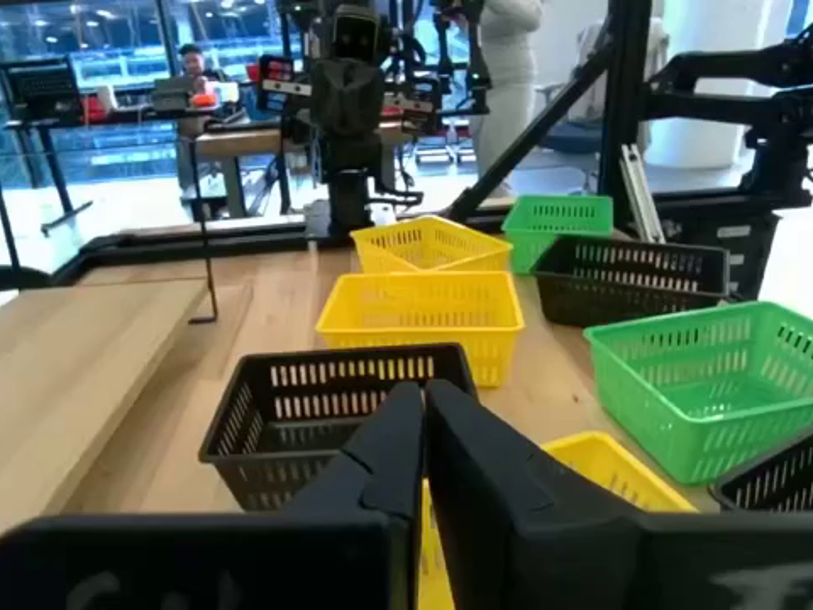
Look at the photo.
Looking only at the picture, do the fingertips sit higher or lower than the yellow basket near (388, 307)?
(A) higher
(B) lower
B
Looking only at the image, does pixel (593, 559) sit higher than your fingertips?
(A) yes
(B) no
B
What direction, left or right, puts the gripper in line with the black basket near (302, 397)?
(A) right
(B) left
B
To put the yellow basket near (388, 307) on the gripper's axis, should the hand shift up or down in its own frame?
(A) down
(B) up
A
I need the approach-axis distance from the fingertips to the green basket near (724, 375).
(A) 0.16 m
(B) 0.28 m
B
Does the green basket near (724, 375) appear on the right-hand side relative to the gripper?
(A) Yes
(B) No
A
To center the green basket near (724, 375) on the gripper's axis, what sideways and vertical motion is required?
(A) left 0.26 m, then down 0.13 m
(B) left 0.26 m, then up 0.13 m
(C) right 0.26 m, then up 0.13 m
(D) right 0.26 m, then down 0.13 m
D
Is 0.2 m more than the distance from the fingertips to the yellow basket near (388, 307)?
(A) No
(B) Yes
A
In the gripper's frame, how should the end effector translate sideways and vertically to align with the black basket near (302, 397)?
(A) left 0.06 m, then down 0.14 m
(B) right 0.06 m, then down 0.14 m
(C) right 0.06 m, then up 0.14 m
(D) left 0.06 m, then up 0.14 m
A
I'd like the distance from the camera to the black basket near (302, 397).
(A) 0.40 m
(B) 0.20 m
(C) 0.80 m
A
